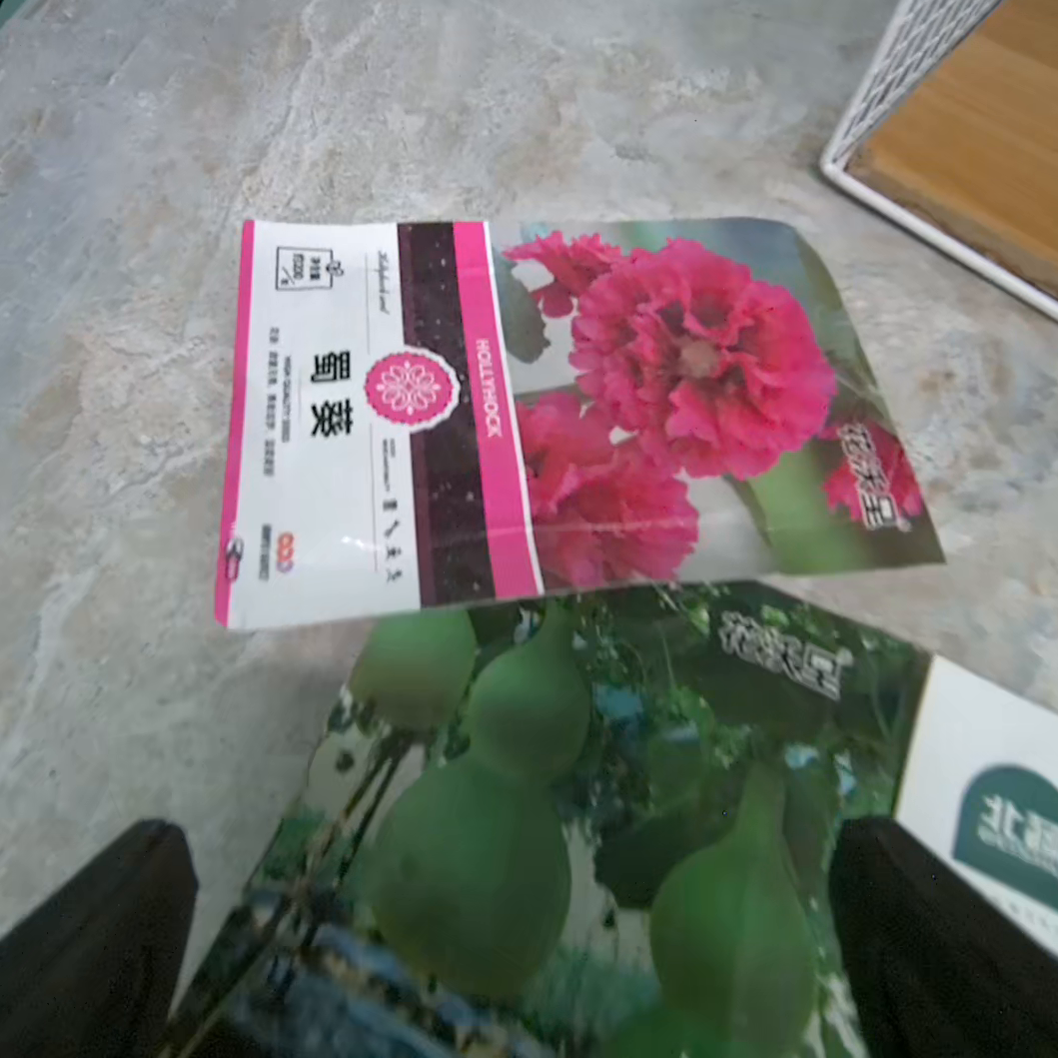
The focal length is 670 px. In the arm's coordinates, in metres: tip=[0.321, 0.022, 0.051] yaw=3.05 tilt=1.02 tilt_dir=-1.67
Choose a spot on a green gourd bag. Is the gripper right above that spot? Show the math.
Green gourd bag: pixel (582, 792)
Where the gripper would land: (514, 863)
Gap right in the picture ≈ 0.014 m
Gap up in the picture ≈ 0.012 m
Picture right, in the arm's axes = (cos(yaw), sin(yaw)) = (cos(3.05), sin(3.05)) = (-0.996, 0.091)
Picture up, in the arm's axes = (-sin(yaw), cos(yaw)) = (-0.091, -0.996)
Move = gap right × picture right + gap up × picture up = 0.014 × (-0.996, 0.091) + 0.012 × (-0.091, -0.996) = (-0.015, -0.011) m
New position = tip + move = (0.321, 0.022) + (-0.015, -0.011) = (0.306, 0.011) m
Length of the move = √((-0.015)² + (-0.011)²) = 0.019 m
Lined up (within 0.02 m)? 0.019 < 0.02, so yes
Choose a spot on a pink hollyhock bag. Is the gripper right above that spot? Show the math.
Pink hollyhock bag: pixel (559, 418)
Where the gripper would land: (514, 863)
Gap right in the picture ≈ 0.013 m
Gap up in the picture ≈ 0.097 m
Picture right, in the arm's axes = (cos(yaw), sin(yaw)) = (cos(3.05), sin(3.05)) = (-0.996, 0.091)
Picture up, in the arm's axes = (-sin(yaw), cos(yaw)) = (-0.091, -0.996)
Move = gap right × picture right + gap up × picture up = 0.013 × (-0.996, 0.091) + 0.097 × (-0.091, -0.996) = (-0.022, -0.095) m
New position = tip + move = (0.321, 0.022) + (-0.022, -0.095) = (0.299, -0.073) m
Length of the move = √((-0.022)² + (-0.095)²) = 0.098 m
Lined up (within 0.02 m)? 0.098 ≥ 0.02, so no
